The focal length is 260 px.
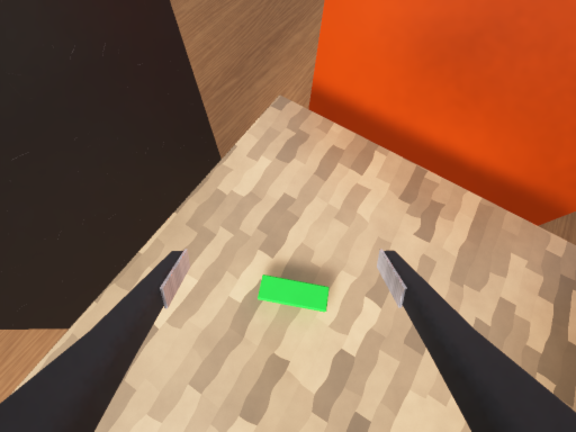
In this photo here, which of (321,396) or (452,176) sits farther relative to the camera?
(452,176)

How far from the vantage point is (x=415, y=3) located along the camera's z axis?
0.458m

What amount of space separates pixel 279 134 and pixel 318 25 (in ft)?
4.967

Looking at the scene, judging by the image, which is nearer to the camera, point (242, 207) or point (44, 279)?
point (242, 207)

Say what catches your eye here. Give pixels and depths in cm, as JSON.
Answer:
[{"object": "block", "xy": [294, 293], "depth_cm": 37.7}]

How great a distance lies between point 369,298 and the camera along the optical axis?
1.311ft

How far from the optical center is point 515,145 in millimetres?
553

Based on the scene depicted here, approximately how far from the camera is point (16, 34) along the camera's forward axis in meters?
0.369

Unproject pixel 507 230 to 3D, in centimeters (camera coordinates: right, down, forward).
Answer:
(37.8, 2.4, 45.4)

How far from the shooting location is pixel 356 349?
372mm

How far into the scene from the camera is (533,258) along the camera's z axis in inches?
17.15

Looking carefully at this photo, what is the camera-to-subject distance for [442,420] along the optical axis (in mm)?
344

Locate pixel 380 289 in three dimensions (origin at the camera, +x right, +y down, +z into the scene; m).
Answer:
(0.143, 0.113, 0.405)

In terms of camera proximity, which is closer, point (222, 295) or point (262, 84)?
point (222, 295)

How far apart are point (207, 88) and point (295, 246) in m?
1.270

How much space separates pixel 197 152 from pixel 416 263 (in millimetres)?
736

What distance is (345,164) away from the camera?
19.38 inches

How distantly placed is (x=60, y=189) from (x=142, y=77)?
0.289 m
